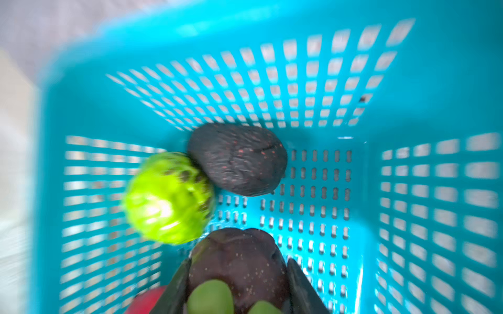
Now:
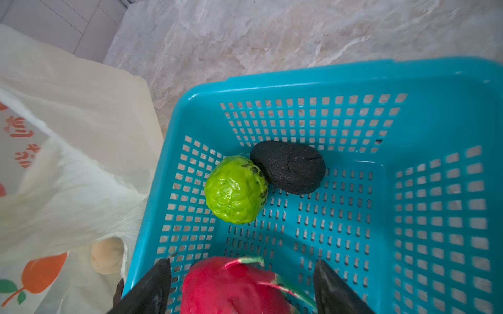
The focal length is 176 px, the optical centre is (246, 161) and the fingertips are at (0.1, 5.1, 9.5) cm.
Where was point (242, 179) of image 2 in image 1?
[166, 195]
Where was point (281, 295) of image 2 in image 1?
out of view
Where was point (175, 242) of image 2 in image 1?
[97, 283]
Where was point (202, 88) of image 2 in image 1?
[72, 53]
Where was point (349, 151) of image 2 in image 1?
[320, 126]
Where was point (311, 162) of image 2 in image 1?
[263, 155]
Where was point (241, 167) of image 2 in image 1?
[162, 176]
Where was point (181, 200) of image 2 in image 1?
[90, 230]
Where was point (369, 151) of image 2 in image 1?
[346, 124]
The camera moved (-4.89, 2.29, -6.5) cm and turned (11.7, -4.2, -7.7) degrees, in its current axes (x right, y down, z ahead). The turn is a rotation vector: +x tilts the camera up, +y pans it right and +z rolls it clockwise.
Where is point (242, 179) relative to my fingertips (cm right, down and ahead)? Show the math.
Match in image 1: (166, 195)
Lens distortion: small
Corrected for the turn = (166, 195) rotated by (-11.7, 4.2, 7.7) degrees = (171, 222)
Parallax in x = 171 - 242 = -71 px
Pixels from centre = 171 - 246 = -75 px
Depth = (focal length * move right - pixels from centre * move ahead) / parallax = (176 * (-4.89) - (-75) * (-6.5)) / (-71) = (-860.64 - 487.5) / (-71) = -1348.14 / (-71) = 19.0 cm
Right of the camera = (x - centre x) * depth / focal length = (242 - 246) * 19.0 / 176 = -0.4 cm
Down from the camera = (y - centre y) * depth / focal length = (179 - 161) * 19.0 / 176 = 1.9 cm
Offset = (right, down, depth) - fingertips = (-0.4, 1.9, 19.0) - (0.1, 5.1, 9.5) = (-0.5, -3.2, 9.5) cm
Between the fingers? no
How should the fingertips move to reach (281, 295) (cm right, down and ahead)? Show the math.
Match in image 1: out of view, so can't triangulate
Estimated depth ~ 17.0 cm
Right of the camera ~ 3.4 cm
Down from the camera ~ 12.1 cm
Offset = (right, down, depth) - fingertips = (3.4, 12.1, 17.0) - (0.1, 5.1, 9.5) = (3.3, 7.0, 7.5) cm
Between the fingers? no
